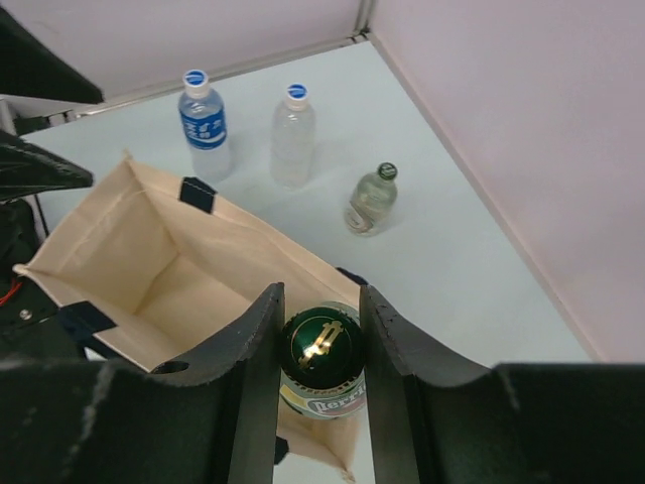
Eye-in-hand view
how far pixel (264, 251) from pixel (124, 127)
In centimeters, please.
44.6 cm
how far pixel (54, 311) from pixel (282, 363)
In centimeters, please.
59.3 cm
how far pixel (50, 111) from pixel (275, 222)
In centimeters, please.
46.6 cm
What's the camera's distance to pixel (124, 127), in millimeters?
697 mm
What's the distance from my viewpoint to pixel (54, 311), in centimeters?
55.9 cm
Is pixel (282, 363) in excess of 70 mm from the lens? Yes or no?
yes
